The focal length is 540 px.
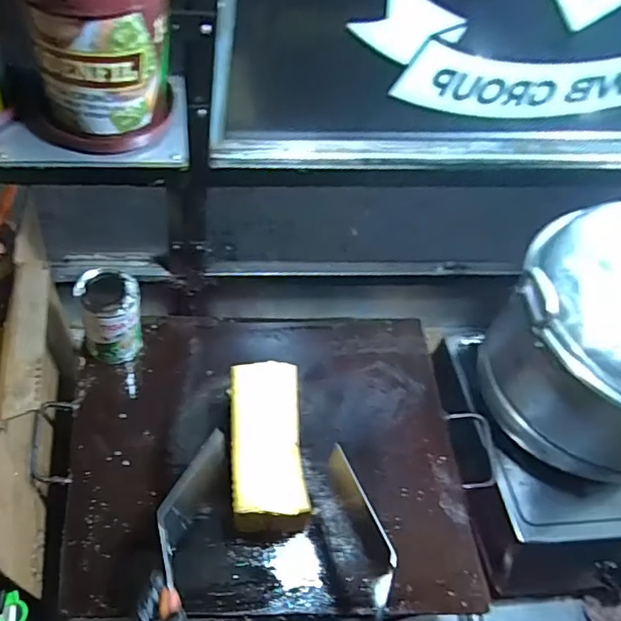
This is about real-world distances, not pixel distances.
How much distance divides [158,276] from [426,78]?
0.405 m

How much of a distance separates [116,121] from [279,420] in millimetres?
337

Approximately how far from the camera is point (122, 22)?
1.457 feet

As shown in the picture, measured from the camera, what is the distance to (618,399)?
60.8 cm

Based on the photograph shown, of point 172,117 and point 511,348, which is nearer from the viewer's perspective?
point 172,117

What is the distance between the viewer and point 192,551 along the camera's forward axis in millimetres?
559

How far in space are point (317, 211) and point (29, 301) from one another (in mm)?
1891

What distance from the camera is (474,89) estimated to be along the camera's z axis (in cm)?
72.3

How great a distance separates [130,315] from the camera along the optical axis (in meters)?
0.630

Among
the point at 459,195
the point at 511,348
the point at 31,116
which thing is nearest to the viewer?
the point at 31,116

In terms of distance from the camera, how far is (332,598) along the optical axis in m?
0.567

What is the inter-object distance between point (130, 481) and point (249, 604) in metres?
0.202

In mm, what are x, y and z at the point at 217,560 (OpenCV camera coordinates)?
(-105, 288, 563)

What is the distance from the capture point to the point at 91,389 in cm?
64.5

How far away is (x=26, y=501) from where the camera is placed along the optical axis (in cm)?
52.0

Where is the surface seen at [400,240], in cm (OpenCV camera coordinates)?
(30.6, -22.9, 231.8)

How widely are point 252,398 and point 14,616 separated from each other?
353mm

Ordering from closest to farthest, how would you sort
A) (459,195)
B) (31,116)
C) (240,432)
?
(31,116) < (240,432) < (459,195)

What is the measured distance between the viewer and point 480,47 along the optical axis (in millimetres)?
884

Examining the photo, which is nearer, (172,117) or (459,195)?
(172,117)

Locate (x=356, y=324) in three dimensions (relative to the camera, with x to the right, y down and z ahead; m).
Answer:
(0.054, 0.031, 0.804)

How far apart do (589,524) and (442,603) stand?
289mm
